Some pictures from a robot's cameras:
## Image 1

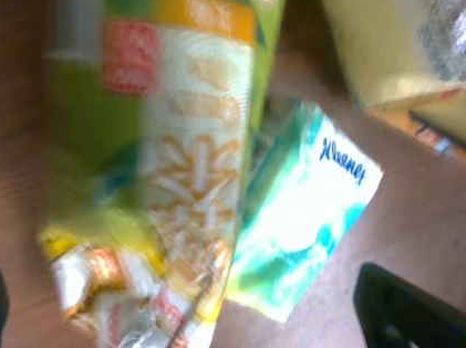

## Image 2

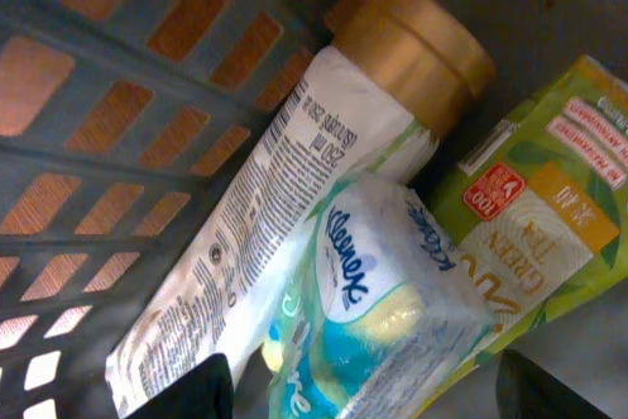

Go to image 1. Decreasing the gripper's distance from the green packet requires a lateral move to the right.
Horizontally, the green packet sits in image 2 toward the right.
